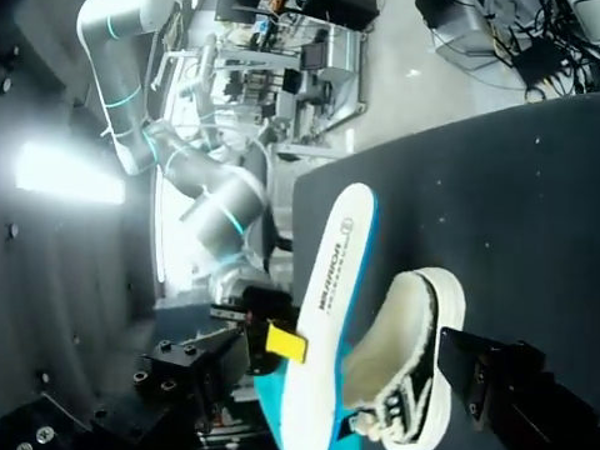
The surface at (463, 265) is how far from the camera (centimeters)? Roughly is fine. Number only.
23

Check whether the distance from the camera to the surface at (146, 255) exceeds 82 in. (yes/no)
yes

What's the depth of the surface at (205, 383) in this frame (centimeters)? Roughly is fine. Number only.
7

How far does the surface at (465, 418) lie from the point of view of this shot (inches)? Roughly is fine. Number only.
7

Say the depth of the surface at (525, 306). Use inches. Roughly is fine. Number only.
6

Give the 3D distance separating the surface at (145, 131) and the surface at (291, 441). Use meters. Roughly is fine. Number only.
0.68

